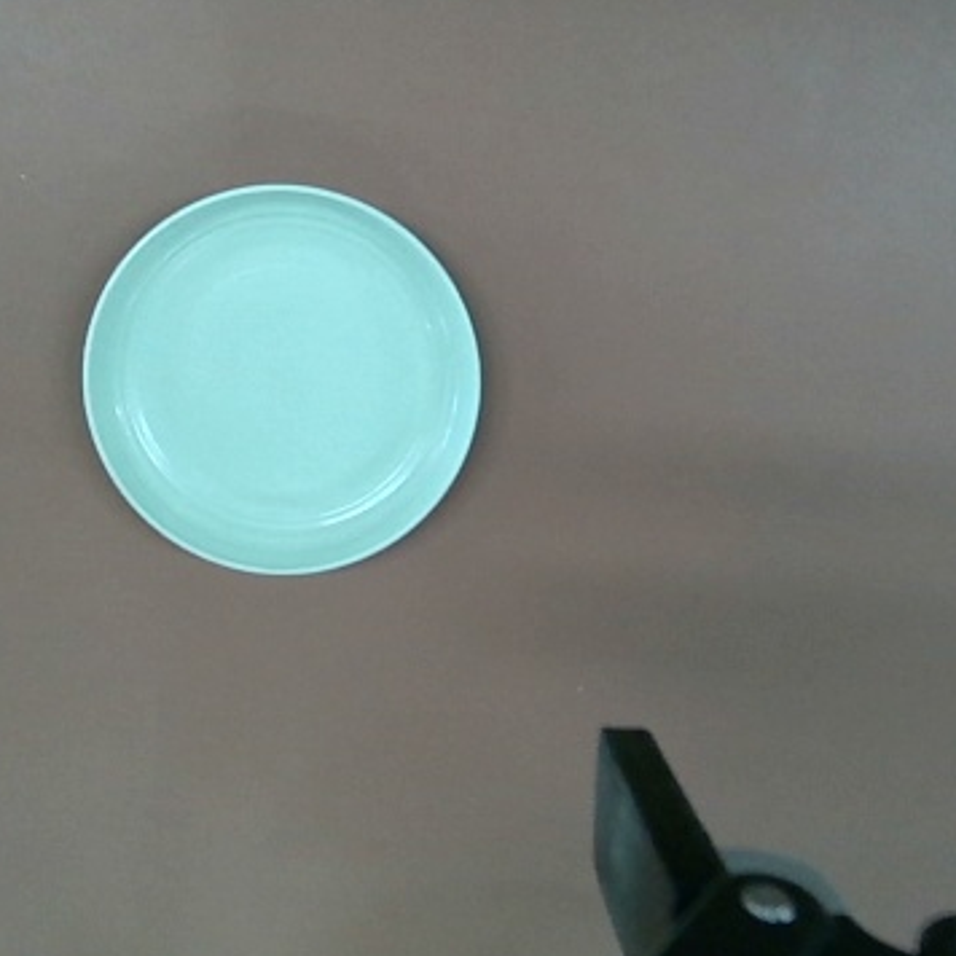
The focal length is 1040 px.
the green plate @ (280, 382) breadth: 0.201 m
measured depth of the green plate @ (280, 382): 0.541 m
